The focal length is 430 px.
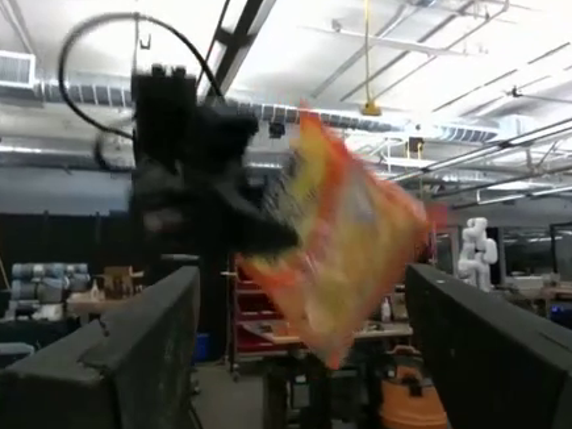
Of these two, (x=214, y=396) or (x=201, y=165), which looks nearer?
(x=201, y=165)

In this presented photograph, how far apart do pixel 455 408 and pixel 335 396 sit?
321.0 centimetres

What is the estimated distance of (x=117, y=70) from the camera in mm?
3726

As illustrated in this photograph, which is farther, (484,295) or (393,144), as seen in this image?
(393,144)

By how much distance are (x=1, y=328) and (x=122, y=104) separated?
2312 mm

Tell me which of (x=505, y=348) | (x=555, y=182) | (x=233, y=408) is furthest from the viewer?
(x=555, y=182)

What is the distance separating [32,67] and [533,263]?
552.6 centimetres

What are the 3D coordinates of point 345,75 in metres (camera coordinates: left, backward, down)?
(-0.559, -4.083, -1.327)

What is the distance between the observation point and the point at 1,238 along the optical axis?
14.890 ft

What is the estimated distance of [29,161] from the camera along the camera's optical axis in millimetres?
4780

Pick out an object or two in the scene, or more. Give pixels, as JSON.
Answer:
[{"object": "held packet", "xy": [343, 259]}]

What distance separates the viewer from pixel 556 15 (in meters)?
3.305

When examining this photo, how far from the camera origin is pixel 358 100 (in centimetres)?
459.5

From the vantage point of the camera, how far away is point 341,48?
3.631 meters

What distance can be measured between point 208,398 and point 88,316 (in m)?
1.655

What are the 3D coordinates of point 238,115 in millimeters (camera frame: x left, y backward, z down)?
(39, -342, -81)

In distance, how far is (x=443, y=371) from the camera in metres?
0.090

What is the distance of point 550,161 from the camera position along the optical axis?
527.6 cm
